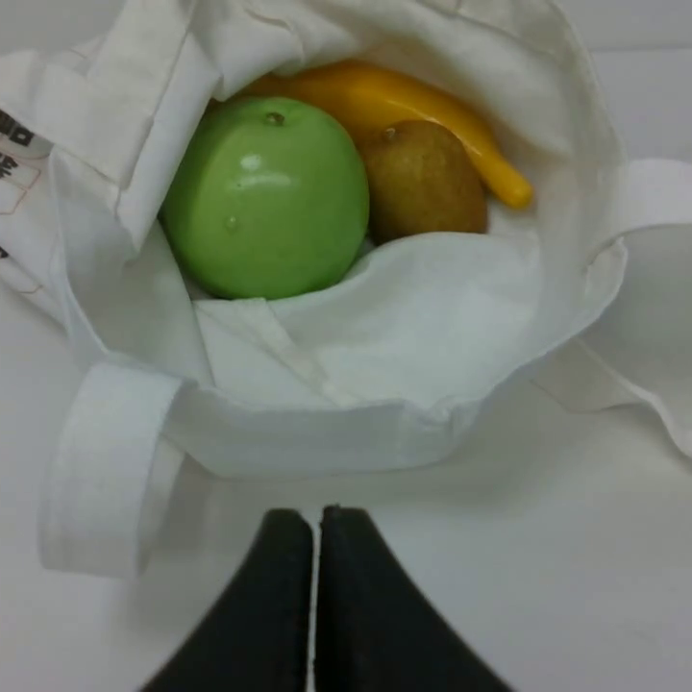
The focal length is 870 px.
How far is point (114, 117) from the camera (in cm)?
28.9
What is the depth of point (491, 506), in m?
0.290
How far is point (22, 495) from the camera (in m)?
0.300
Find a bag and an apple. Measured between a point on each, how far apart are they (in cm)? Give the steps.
Bag: at (337, 381), depth ≈ 31.8 cm
Apple: at (265, 212), depth ≈ 30.7 cm
Difference across the image ≈ 6.5 cm
Depth difference = 31.8 - 30.7 = 1.1 cm
Total distance = √(difference across the image² + depth difference²) = √(6.5² + 1.1²) = 6.6 cm
